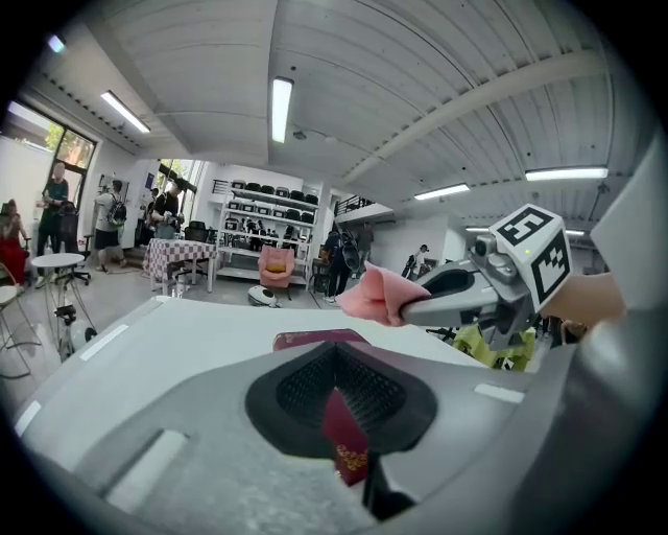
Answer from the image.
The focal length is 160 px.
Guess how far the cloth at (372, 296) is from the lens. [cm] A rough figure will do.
17 centimeters.
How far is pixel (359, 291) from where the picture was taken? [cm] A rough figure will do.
18 centimeters.
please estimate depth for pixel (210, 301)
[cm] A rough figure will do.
197 centimeters.
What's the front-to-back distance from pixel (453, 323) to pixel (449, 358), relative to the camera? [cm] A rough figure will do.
19 centimeters.
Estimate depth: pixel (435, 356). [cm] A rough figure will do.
34 centimeters.
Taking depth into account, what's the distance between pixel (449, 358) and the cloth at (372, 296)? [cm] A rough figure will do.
38 centimeters.
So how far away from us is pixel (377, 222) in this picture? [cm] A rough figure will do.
680 centimeters.
